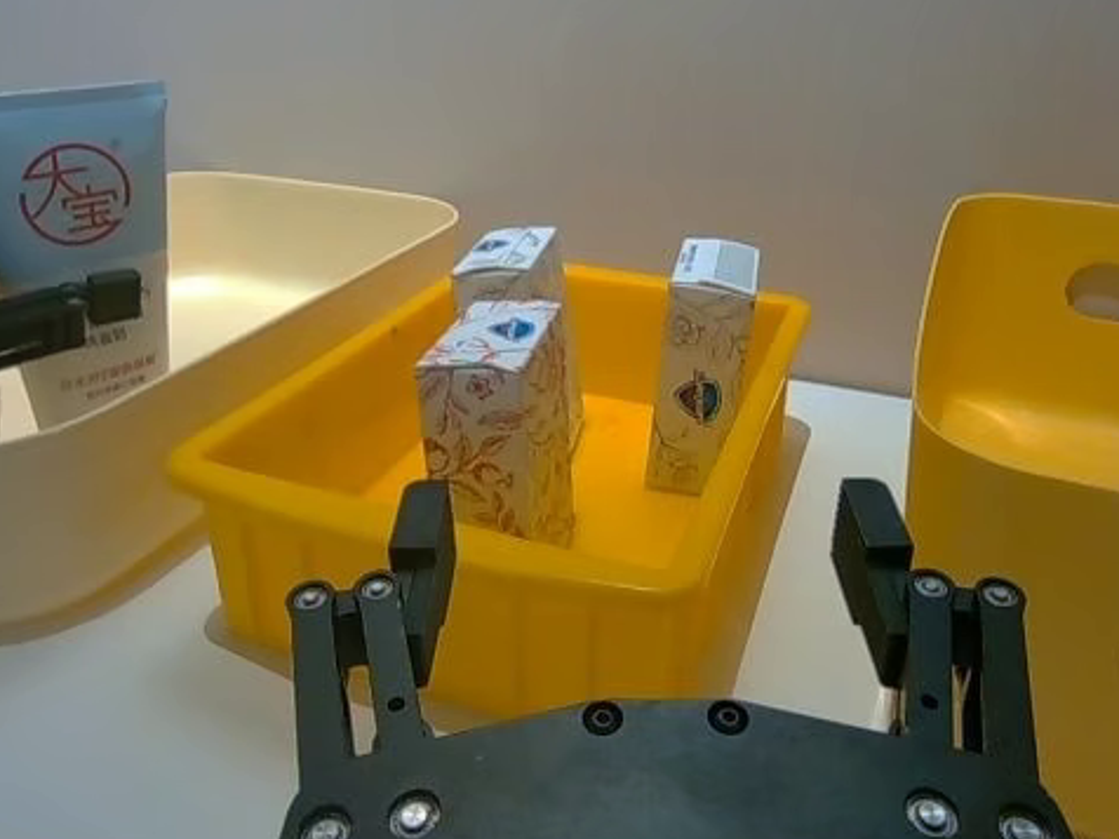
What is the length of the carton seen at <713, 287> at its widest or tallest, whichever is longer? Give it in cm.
approx. 11.2 centimetres
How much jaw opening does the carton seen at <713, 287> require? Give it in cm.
approx. 3.4 centimetres
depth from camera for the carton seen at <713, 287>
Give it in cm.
approx. 37.0 centimetres
